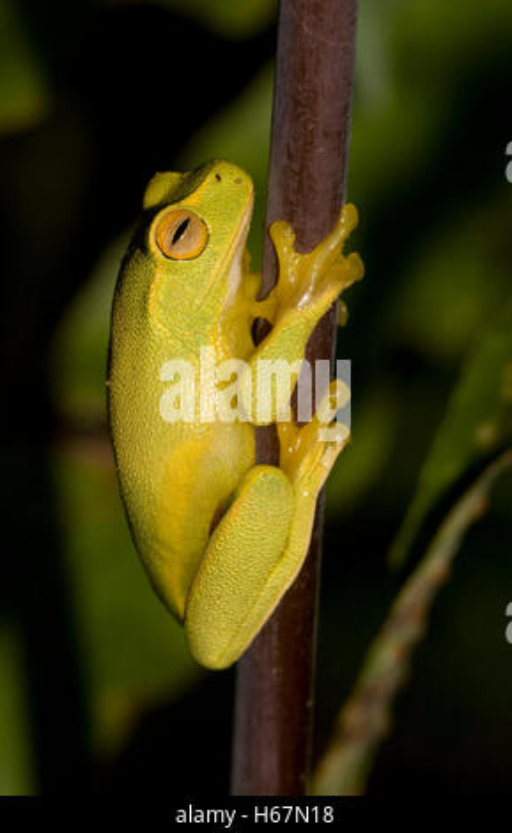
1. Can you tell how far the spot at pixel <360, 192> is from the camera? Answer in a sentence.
The spot at pixel <360, 192> has a depth from the camera of 126 mm.
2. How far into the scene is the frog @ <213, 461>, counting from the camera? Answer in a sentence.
The distance from the camera to the frog @ <213, 461> comes out to 111 mm.
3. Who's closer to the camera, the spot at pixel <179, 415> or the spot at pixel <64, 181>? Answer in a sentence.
Weighing the spot at pixel <179, 415> against the spot at pixel <64, 181> for camera distance, the nearer is the spot at pixel <179, 415>.
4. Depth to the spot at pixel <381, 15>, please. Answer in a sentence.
The spot at pixel <381, 15> lies at roughly 124 mm from the camera.
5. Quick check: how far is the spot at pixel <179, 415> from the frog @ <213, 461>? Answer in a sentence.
Measured in 3D, the distance from the spot at pixel <179, 415> to the frog @ <213, 461> is 5 mm.
